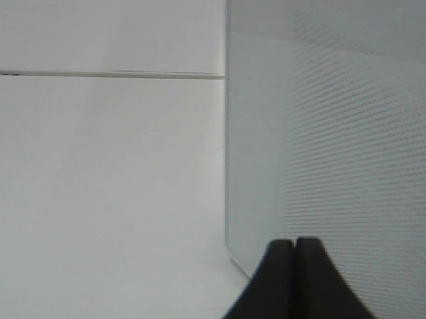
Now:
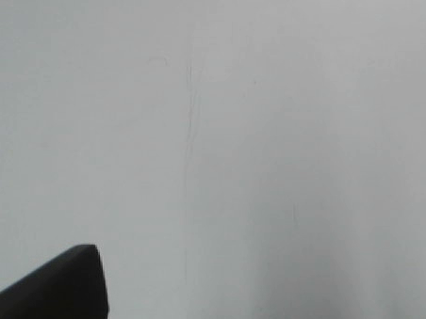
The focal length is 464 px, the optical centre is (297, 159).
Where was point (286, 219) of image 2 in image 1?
out of view
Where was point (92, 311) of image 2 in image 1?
on the gripper
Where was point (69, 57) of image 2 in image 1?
out of view
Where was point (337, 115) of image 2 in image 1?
out of view
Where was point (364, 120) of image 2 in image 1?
out of view
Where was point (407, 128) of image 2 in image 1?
out of view
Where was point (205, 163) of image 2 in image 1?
out of view
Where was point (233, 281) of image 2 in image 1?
out of view
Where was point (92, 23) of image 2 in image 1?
out of view
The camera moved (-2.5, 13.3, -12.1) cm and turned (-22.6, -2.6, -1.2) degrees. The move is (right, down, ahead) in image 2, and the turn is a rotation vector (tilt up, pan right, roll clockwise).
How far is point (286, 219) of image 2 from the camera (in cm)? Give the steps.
Same point in image 1: out of view, so can't triangulate
Estimated depth ≈ 35.7 cm
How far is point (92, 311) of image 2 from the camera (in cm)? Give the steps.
Same point in image 1: it moves with the camera, so can't triangulate
Estimated depth ≈ 11.4 cm
